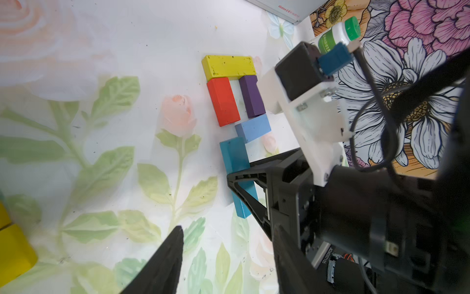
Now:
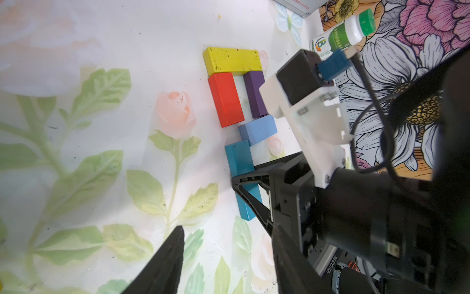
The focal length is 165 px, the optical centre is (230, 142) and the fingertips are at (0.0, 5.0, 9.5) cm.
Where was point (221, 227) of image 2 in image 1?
[221, 216]
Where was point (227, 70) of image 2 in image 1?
[224, 75]
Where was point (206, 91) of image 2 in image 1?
[205, 94]
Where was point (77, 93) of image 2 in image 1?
[96, 97]
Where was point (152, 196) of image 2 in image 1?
[159, 186]
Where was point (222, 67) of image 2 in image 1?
[219, 73]
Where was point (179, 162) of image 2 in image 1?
[182, 157]
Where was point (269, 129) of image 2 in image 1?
[263, 128]
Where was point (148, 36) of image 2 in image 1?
[153, 47]
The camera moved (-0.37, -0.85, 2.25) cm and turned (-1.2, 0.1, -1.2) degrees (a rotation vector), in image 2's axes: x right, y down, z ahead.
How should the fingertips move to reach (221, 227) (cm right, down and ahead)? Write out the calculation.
Same point in image 1: (221, 216)
Lens distortion: small
Corrected for the turn = (221, 216) rotated by (1.2, -0.1, 1.2) degrees = (219, 212)
Disparity in y = 212 − 227 = -15 px
Pixels from centre = 212 − 142 = 70 px
Depth = (focal length × move down − pixels from centre × move ahead) / disparity = (165 × (-0.85) − 70 × 2.25) / (-15) = (-140.25 − 157.5) / (-15) = -297.75 / (-15) = 19.9 cm
Right of the camera ≈ -1.0 cm
Down from the camera ≈ 9.6 cm
Offset = (right, down, depth) − fingertips = (-1.0, 9.6, 19.9) − (0.0, 5.0, 9.5) = (-1.0, 4.6, 10.4) cm
If I closed now, would that point be between the fingertips? no
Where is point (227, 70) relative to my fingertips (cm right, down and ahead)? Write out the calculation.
Same point in image 1: (224, 75)
Lens distortion: small
Corrected for the turn = (224, 75) rotated by (1.2, -0.1, 1.2) degrees = (225, 71)
Disparity in x = 225 − 227 = -2 px, too small to triangulate
Depth by eye ≈ 20.7 cm
Right of the camera ≈ -0.3 cm
Down from the camera ≈ -8.4 cm
Offset = (right, down, depth) − fingertips = (-0.3, -8.4, 20.7) − (0.0, 5.0, 9.5) = (-0.3, -13.4, 11.2) cm
If I closed now, would that point be between the fingertips? no
